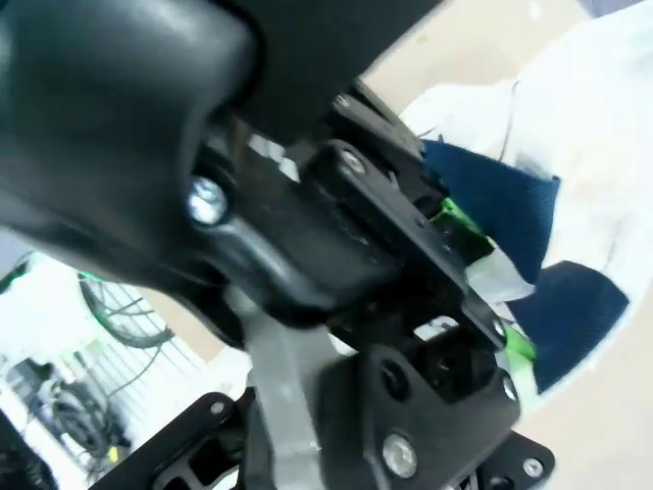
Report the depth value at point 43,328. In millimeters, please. Roughly 470 millimeters.
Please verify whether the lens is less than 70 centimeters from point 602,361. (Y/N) Y
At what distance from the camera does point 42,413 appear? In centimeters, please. Looks like 63.6 centimeters.
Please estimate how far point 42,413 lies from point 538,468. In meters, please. I get 0.990 meters.
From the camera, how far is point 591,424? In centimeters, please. Roughly 37.3 centimeters.
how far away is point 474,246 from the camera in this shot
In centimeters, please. Roughly 13.7 centimeters.
